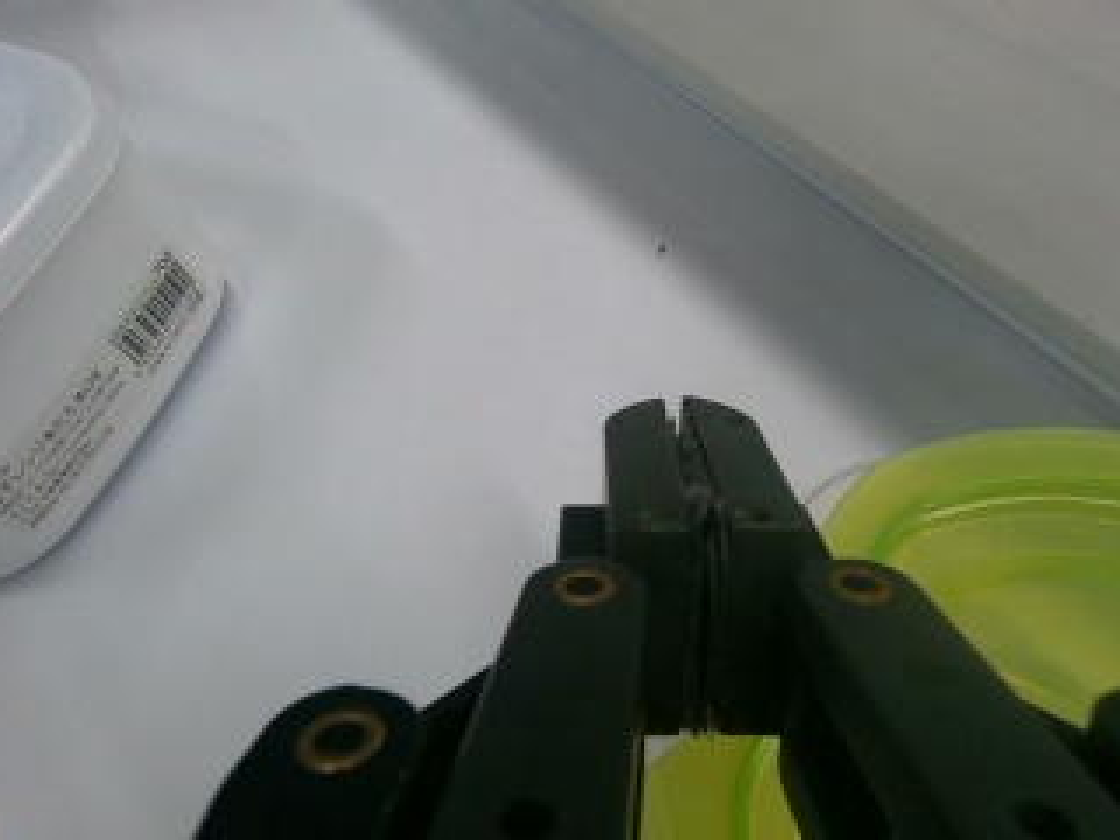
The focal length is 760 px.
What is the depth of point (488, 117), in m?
0.234
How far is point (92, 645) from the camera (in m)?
0.169
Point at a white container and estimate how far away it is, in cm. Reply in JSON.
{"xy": [43, 281], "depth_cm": 14.8}
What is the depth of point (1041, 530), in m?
0.145
